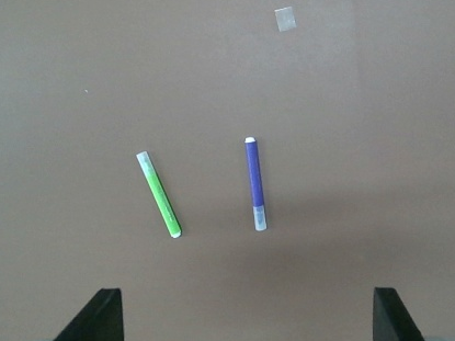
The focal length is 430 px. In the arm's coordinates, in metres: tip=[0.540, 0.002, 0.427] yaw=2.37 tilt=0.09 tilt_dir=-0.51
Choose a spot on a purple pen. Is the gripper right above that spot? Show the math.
Purple pen: at (253, 183)
Where the gripper would land: (296, 146)
Offset right in the image: about -0.061 m
Offset up in the image: about -0.051 m
Image right, in the arm's axes = (cos(yaw), sin(yaw)) = (cos(2.37), sin(2.37)) = (-0.717, 0.697)
Image up, in the arm's axes = (-sin(yaw), cos(yaw)) = (-0.697, -0.717)
Move = offset right * image right + offset up * image up = -0.061 * (-0.717, 0.697) + (-0.051) * (-0.697, -0.717) = (0.079, -0.006) m
Target = tip + move = (0.540, 0.002) + (0.079, -0.006) = (0.619, -0.004) m
Distance to move = sqrt(0.079^2 + (-0.006)^2) = 0.079 m
Lined up (within 0.02 m)? 0.079 >= 0.02, so no
